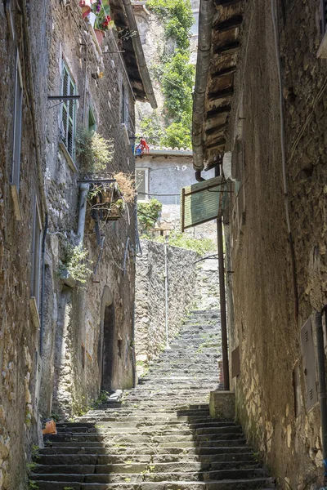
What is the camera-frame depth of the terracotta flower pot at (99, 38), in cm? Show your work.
Opposite edges: (96, 28), (101, 45)
Actual size parallel to the image plane ≈ 37.4 cm
Size in the image = sqrt((101 - 96)^2 + (45 - 28)^2) = 18 px
Focal length ≈ 740 px
Depth = focal length * actual size / size in the image = 740 * 37.4 / 18 = 1537.6 cm
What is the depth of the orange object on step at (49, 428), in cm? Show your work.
Opposite edges: (51, 419), (51, 434)
Actual size parallel to the image plane ≈ 19.3 cm
Size in the image = 434 - 419 = 15 px
Depth = focal length * actual size / size in the image = 740 * 19.3 / 15 = 952.1 cm
